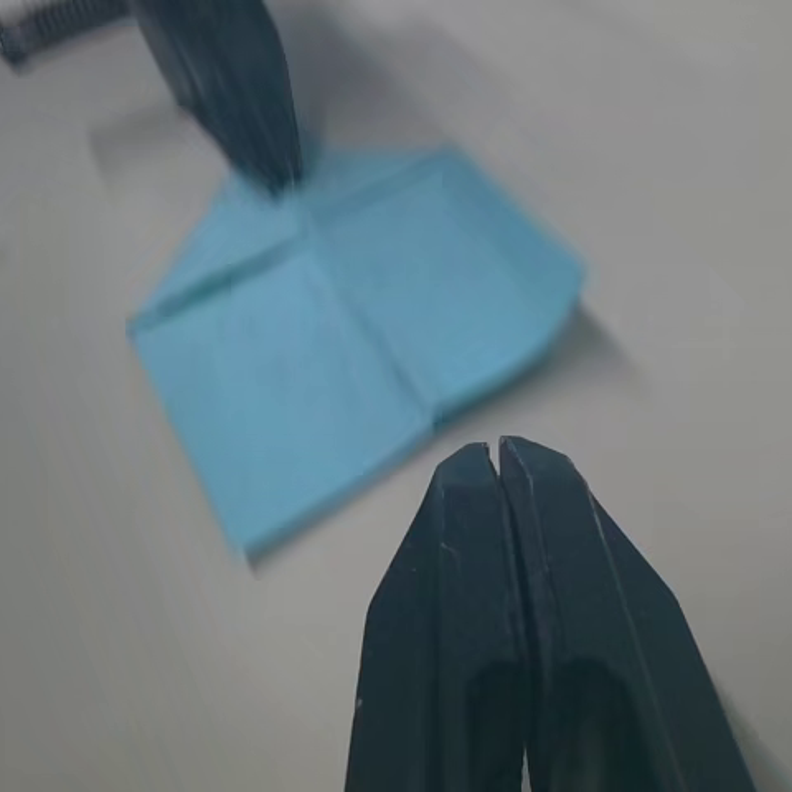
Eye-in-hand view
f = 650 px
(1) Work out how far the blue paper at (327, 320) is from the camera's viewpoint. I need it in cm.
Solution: Looks like 16.2 centimetres.
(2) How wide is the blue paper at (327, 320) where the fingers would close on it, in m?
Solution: Roughly 0.106 metres.
